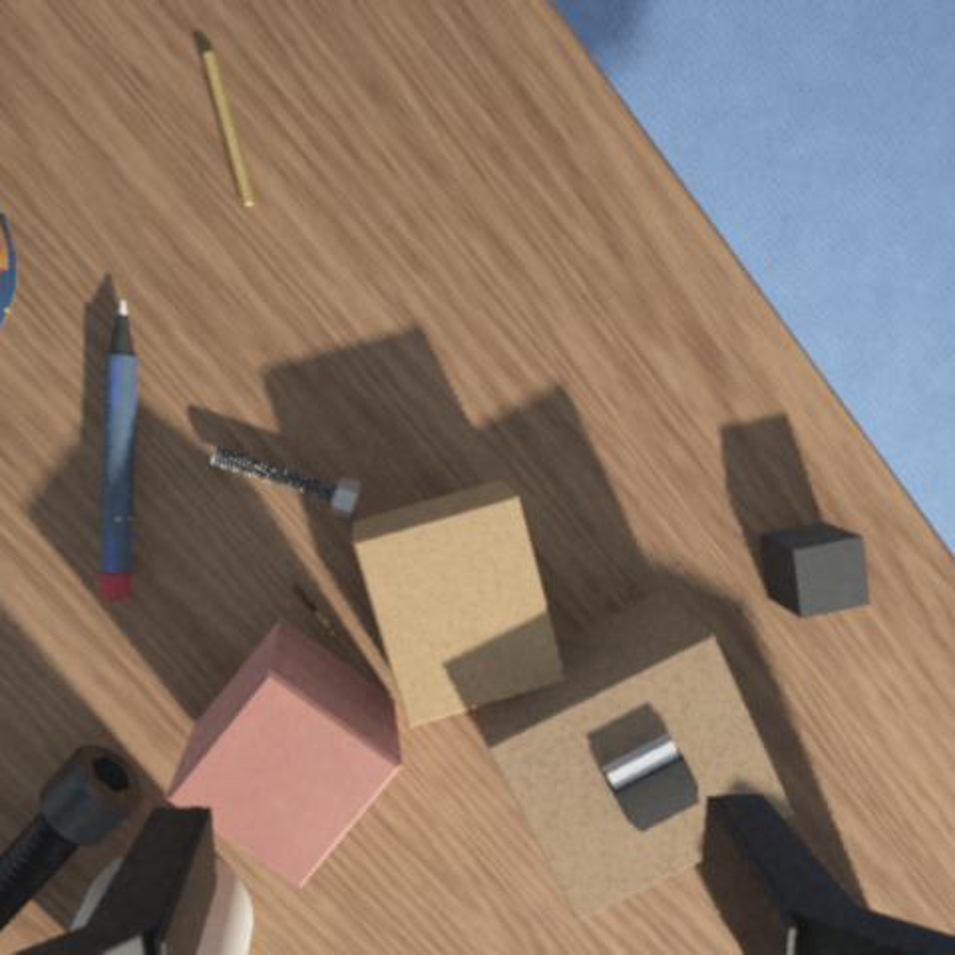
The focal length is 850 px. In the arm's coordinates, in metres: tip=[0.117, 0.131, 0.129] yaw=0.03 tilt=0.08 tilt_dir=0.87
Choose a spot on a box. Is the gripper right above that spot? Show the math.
Box: at (458, 601)
Going straight down, the gripper lands at: (406, 596)
Offset right in the image ≈ 0.018 m
Offset up in the image ≈ -0.003 m
Image right, in the arm's axes = (cos(yaw), sin(yaw)) = (cos(0.03), sin(0.03)) = (1.000, 0.030)
Image up, in the arm's axes = (-sin(yaw), cos(yaw)) = (-0.030, 1.000)
Move = offset right × image right + offset up × image up = 0.018 × (1.000, 0.030) + (-0.003) × (-0.030, 1.000) = (0.018, -0.002) m
New position = tip + move = (0.117, 0.131) + (0.018, -0.002) = (0.135, 0.129) m
Distance to move = √(0.018² + (-0.002)²) = 0.018 m
Lined up (within 0.02 m)? 0.018 < 0.02, so yes
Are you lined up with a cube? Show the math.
Cube: at (289, 753)
Going straight down, the gripper lands at: (406, 596)
Offset right in the image ≈ -0.040 m
Offset up in the image ≈ -0.045 m
Image right, in the arm's axes = (cos(yaw), sin(yaw)) = (cos(0.03), sin(0.03)) = (1.000, 0.030)
Image up, in the arm's axes = (-sin(yaw), cos(yaw)) = (-0.030, 1.000)
Move = offset right × image right + offset up × image up = -0.040 × (1.000, 0.030) + (-0.045) × (-0.030, 1.000) = (-0.039, -0.046) m
New position = tip + move = (0.117, 0.131) + (-0.039, -0.046) = (0.078, 0.085) m
Distance to move = √((-0.039)² + (-0.046)²) = 0.060 m
Lined up (within 0.02 m)? 0.060 ≥ 0.02, so no
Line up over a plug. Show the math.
Plug: at (653, 784)
Going straight down, the gripper lands at: (406, 596)
Offset right in the image ≈ 0.079 m
Offset up in the image ≈ -0.060 m
Image right, in the arm's axes = (cos(yaw), sin(yaw)) = (cos(0.03), sin(0.03)) = (1.000, 0.030)
Image up, in the arm's axes = (-sin(yaw), cos(yaw)) = (-0.030, 1.000)
Move = offset right × image right + offset up × image up = 0.079 × (1.000, 0.030) + (-0.060) × (-0.030, 1.000) = (0.081, -0.058) m
New position = tip + move = (0.117, 0.131) + (0.081, -0.058) = (0.198, 0.073) m
Distance to move = √(0.081² + (-0.058)²) = 0.100 m
Lined up to begin with (within 0.02 m)? 0.100 ≥ 0.02, so no
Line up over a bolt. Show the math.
Bolt: at (315, 611)
Going straight down, the gripper lands at: (406, 596)
Offset right in the image ≈ -0.032 m
Offset up in the image ≈ -0.014 m
Image right, in the arm's axes = (cos(yaw), sin(yaw)) = (cos(0.03), sin(0.03)) = (1.000, 0.030)
Image up, in the arm's axes = (-sin(yaw), cos(yaw)) = (-0.030, 1.000)
Move = offset right × image right + offset up × image up = -0.032 × (1.000, 0.030) + (-0.014) × (-0.030, 1.000) = (-0.032, -0.015) m
New position = tip + move = (0.117, 0.131) + (-0.032, -0.015) = (0.085, 0.116) m
Distance to move = √((-0.032)² + (-0.015)²) = 0.035 m
Lined up to begin with (within 0.02 m)? 0.035 ≥ 0.02, so no
